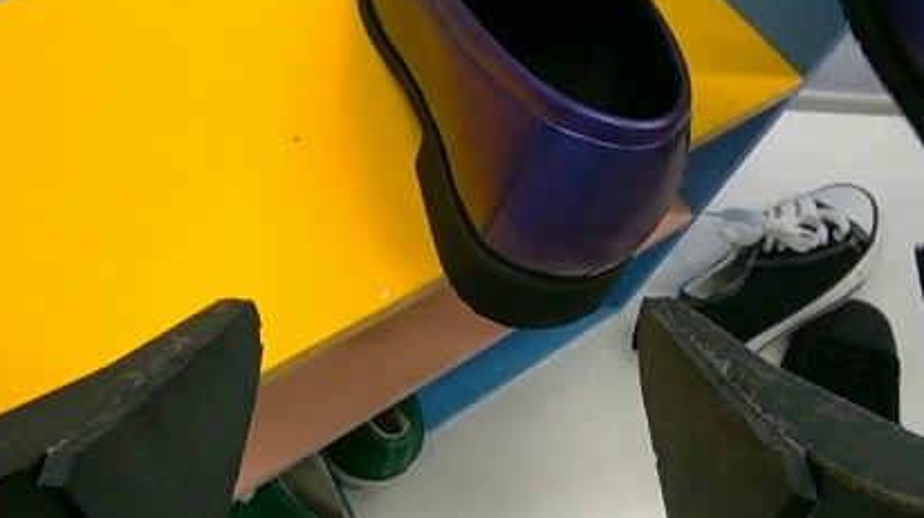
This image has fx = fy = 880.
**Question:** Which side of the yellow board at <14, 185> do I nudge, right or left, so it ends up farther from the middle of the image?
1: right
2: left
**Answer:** 1

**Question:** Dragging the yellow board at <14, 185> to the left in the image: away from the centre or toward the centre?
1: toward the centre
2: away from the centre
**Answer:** 2

